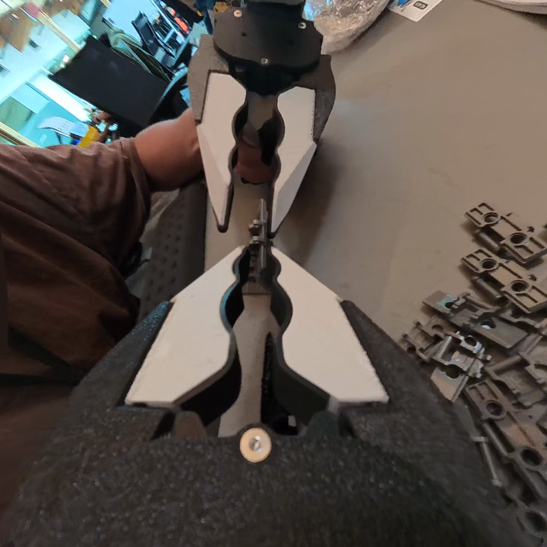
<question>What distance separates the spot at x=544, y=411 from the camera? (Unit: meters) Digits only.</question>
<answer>0.103</answer>
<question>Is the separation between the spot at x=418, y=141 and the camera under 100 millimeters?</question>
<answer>no</answer>
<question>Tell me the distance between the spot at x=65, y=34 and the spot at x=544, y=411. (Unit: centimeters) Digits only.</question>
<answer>736.4</answer>
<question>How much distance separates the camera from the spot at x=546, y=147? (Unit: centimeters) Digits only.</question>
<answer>14.4</answer>
